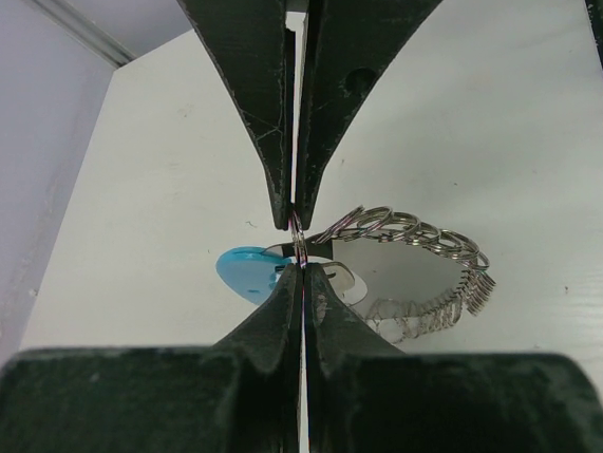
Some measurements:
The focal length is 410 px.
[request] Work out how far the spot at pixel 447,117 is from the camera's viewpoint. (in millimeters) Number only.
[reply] 335
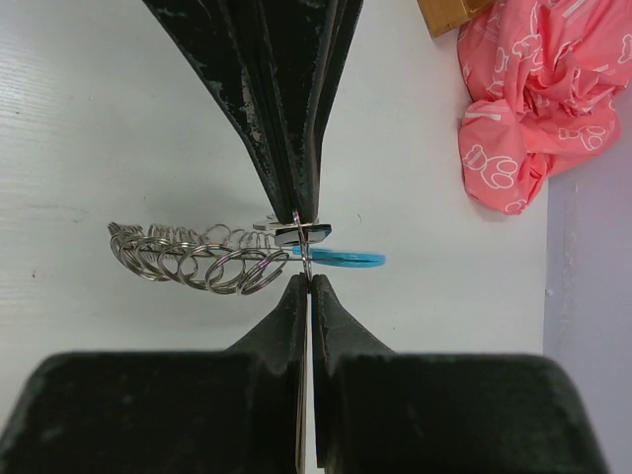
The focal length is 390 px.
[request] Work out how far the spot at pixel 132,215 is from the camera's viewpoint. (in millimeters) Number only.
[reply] 265
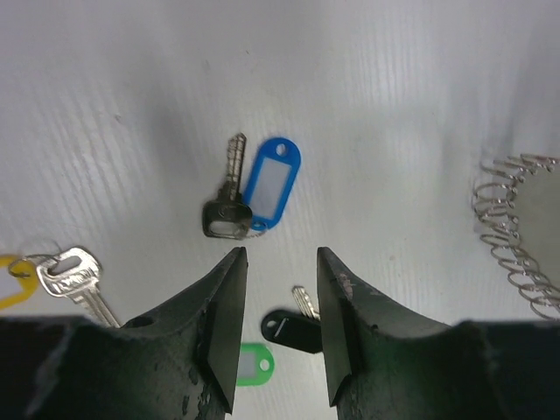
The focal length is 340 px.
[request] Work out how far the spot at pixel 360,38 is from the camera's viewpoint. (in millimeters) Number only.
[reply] 163
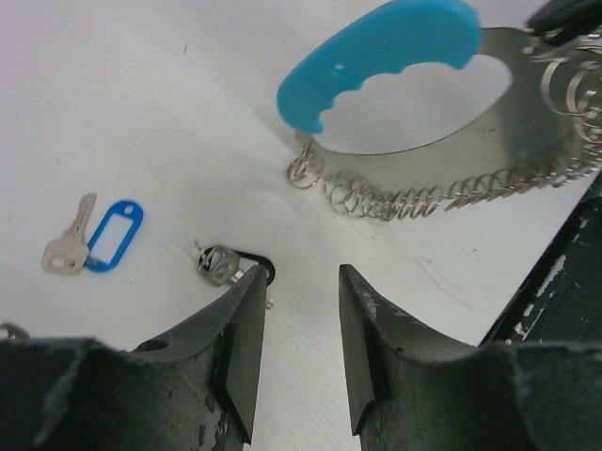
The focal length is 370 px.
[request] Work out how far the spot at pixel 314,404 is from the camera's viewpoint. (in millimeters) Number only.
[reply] 221
